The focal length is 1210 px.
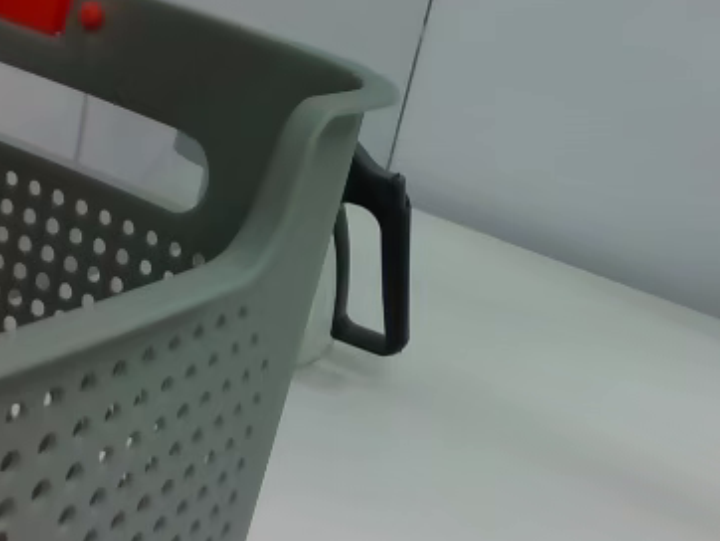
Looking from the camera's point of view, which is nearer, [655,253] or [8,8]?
[8,8]

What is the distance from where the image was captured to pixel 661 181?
0.928 m

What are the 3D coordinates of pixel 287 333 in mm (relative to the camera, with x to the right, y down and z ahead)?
(-20, 17, 326)

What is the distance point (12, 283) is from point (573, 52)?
23.82 inches

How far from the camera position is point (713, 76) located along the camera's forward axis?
897mm

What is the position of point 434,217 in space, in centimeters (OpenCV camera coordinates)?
(6.0, -4.2, 96.7)

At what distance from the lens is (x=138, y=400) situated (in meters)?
0.262

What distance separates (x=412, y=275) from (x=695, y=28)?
0.947 feet

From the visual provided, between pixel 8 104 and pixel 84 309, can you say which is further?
pixel 8 104

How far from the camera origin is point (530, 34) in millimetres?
938

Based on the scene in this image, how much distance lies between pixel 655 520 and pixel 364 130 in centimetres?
48.0

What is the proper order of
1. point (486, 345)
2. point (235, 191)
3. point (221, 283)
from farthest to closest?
point (486, 345), point (235, 191), point (221, 283)

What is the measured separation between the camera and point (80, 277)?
16.19 inches

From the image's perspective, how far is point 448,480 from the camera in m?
0.549

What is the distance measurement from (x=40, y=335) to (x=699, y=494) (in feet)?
1.493

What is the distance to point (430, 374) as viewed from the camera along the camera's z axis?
66.0 cm

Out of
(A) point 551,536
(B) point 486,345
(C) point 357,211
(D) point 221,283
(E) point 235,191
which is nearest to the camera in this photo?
(D) point 221,283

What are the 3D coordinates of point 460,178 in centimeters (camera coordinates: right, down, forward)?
(8.2, -7.5, 98.4)

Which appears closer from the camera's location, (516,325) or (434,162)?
(516,325)

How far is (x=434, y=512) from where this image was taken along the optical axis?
0.518 m

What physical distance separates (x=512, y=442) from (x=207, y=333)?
1.146 feet

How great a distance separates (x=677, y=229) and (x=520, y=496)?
439 mm

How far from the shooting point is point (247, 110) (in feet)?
1.216
